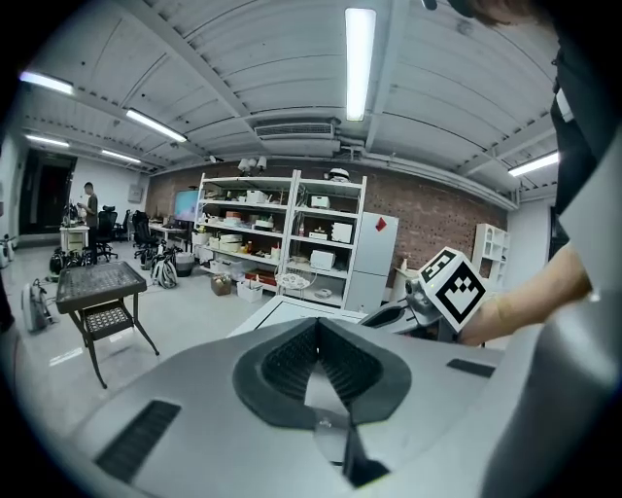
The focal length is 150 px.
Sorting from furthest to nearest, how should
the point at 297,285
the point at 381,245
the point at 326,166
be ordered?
the point at 326,166
the point at 381,245
the point at 297,285

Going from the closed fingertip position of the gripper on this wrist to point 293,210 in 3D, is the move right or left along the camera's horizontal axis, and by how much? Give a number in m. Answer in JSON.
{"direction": "left", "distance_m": 0.305}

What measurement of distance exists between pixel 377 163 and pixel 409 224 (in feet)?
3.97

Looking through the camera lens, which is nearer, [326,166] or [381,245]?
[381,245]

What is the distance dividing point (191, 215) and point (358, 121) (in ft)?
11.63

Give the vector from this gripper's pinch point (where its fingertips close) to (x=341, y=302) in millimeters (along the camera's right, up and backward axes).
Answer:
(407, -758, -1975)

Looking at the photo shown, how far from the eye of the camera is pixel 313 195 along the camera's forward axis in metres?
2.55

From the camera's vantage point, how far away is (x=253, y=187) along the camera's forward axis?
2609 mm

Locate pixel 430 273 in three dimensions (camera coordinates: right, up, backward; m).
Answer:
(0.154, -0.035, -0.163)

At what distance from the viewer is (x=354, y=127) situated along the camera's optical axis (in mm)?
1911

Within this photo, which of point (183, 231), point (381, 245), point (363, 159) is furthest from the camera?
point (183, 231)

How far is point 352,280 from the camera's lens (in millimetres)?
2030

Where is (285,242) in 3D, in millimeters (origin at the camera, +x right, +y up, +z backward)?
(-410, 71, -2086)

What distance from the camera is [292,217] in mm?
2063

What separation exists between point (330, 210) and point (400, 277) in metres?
1.57

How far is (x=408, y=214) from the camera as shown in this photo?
236.2 cm

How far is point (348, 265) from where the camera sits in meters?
2.26

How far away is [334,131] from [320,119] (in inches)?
13.00

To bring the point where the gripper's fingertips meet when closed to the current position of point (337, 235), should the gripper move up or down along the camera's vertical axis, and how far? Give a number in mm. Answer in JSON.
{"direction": "up", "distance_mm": 219}

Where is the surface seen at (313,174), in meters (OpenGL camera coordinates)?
(-0.005, 1.380, -2.600)

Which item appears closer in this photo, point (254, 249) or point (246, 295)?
point (246, 295)

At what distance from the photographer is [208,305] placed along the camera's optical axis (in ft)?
5.37

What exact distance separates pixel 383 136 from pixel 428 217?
163.5 cm

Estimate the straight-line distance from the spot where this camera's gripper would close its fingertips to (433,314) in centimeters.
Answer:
13.5

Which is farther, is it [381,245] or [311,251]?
[311,251]

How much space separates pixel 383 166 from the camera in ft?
7.28

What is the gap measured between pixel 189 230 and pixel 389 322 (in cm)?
422.1
